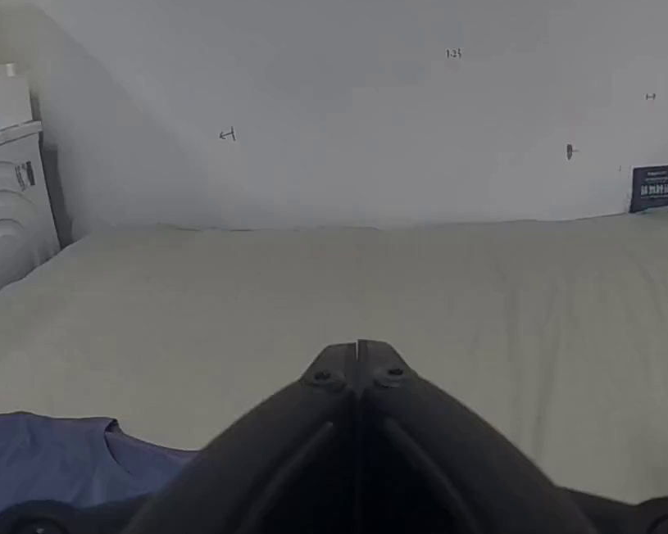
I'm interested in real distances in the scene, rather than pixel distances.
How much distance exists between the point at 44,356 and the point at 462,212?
108.7cm

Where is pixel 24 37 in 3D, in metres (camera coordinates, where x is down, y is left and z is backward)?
(-0.690, 1.043, -1.193)

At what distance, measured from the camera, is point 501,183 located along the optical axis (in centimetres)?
124.6

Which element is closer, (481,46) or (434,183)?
(481,46)

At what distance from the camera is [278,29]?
1127mm

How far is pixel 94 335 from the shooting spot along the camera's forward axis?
2.630ft

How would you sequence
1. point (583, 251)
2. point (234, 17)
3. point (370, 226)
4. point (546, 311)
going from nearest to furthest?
point (546, 311)
point (583, 251)
point (234, 17)
point (370, 226)

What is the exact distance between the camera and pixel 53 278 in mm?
1004

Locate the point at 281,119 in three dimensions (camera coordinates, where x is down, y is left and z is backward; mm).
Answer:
(-402, 147, -1231)

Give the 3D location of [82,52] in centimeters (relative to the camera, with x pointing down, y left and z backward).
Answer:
(-62.0, 79.4, -120.0)

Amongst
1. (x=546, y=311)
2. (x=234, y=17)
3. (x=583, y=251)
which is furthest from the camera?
(x=234, y=17)

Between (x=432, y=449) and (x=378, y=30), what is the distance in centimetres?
121.7

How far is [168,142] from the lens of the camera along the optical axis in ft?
4.25

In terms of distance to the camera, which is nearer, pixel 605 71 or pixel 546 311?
pixel 546 311

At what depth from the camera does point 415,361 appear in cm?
71.4

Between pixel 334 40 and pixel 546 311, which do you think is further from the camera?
pixel 334 40

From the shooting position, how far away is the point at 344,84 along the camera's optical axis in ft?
3.85

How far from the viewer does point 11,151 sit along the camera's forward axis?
1.09 metres

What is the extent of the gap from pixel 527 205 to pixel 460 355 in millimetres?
728

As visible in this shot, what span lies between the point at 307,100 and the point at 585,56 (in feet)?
2.60

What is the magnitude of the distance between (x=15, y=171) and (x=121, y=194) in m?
0.35

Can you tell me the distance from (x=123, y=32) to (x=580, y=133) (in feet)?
4.51

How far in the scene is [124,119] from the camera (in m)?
1.28
